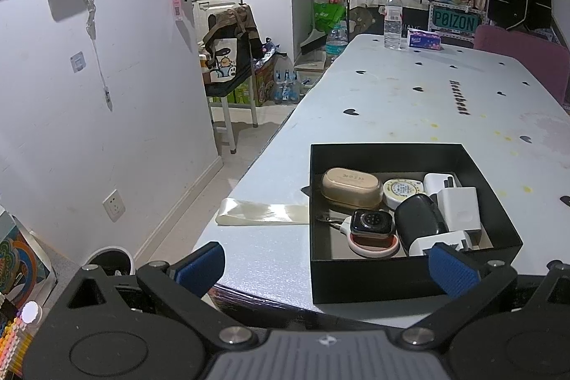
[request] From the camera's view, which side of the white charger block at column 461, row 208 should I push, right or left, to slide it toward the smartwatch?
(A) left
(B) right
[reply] B
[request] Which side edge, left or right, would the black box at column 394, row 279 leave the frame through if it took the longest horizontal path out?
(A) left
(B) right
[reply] A
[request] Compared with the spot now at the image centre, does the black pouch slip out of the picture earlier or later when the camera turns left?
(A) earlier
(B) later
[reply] A
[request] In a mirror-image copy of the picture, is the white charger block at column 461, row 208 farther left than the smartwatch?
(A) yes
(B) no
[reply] A
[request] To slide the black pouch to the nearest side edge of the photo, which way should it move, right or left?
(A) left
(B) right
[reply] B
